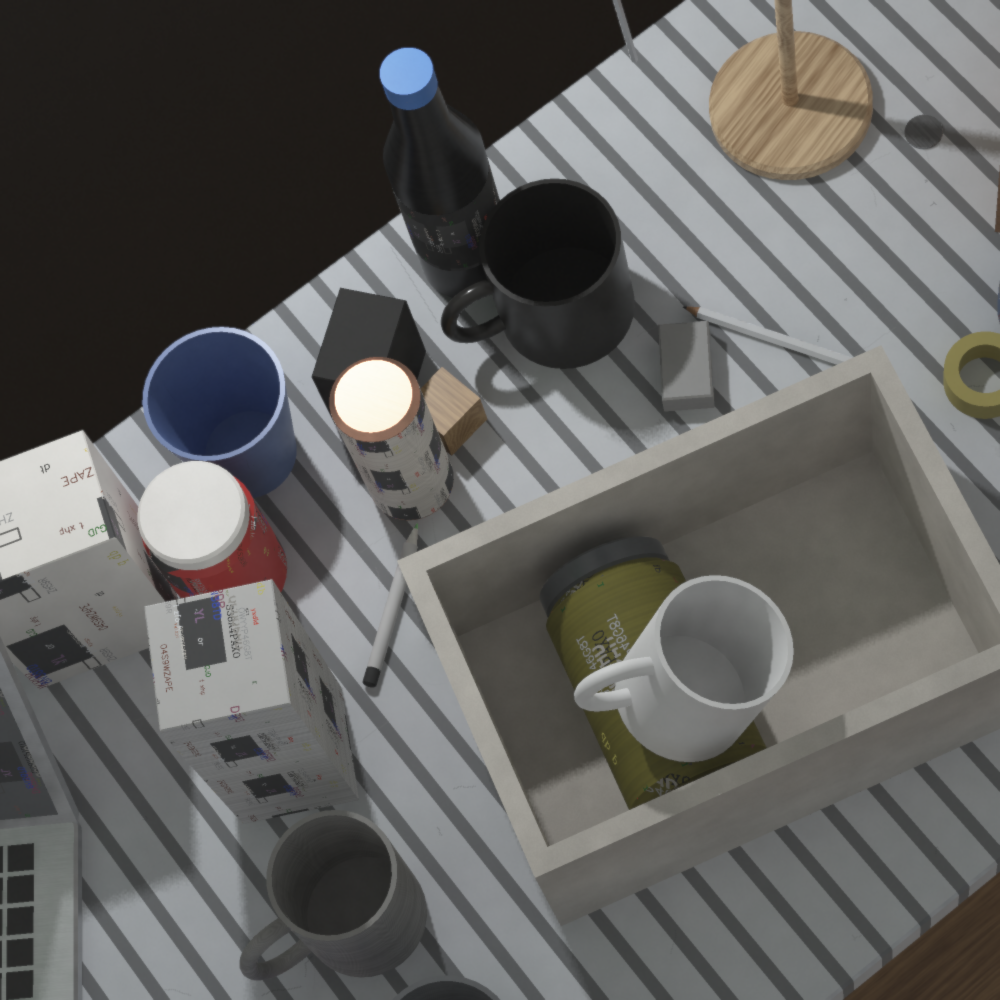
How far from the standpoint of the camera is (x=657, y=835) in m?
1.442

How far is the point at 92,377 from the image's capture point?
2293 millimetres

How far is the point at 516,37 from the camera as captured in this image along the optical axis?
2.319 meters

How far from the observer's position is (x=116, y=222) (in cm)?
213.8

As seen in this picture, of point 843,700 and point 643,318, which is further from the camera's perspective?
point 643,318

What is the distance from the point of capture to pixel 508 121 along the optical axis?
2421mm

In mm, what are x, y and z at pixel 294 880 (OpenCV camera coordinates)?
(-117, 216, 1510)

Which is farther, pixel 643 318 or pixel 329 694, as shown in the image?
pixel 643 318

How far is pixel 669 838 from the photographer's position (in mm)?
1457

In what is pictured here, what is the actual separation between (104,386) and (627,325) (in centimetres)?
78.7

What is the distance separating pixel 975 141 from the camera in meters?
1.676

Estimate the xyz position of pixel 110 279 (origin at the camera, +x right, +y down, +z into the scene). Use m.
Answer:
(-0.322, -0.182, 2.196)

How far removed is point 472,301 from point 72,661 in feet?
1.067

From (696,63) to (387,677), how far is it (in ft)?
1.490

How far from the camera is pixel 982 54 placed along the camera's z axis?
1698mm

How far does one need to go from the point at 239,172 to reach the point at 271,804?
792mm

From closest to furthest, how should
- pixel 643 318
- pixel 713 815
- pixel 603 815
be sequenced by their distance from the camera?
pixel 713 815 < pixel 603 815 < pixel 643 318
